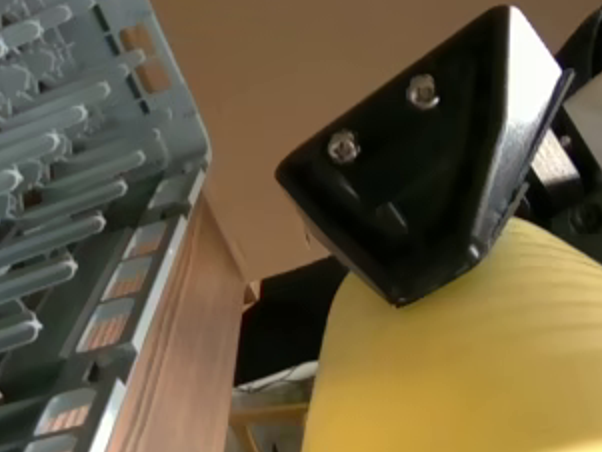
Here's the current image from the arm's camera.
Find the difference in distance from the camera, pixel (x=215, y=33) versus pixel (x=91, y=11).
A: 4 inches
B: 2 inches
C: 8 inches
D: 18 inches
Answer: C: 8 inches
Does pixel (x=395, y=355) appear deeper in the image than pixel (x=497, y=101)?
A: No
B: Yes
Answer: A: No
From the camera, how far is pixel (x=587, y=341)?
A: 4 inches
B: 3 inches
C: 6 inches
Answer: B: 3 inches
the depth at pixel (x=45, y=255)?
A: 4 inches
B: 2 inches
C: 17 inches
D: 8 inches
Answer: C: 17 inches
Report the depth value at pixel (x=83, y=223).
A: 16 inches
B: 11 inches
Answer: A: 16 inches
how far apart pixel (x=83, y=223) and pixel (x=395, y=355)
A: 8 inches
B: 25 inches
C: 14 inches
D: 4 inches
Answer: C: 14 inches
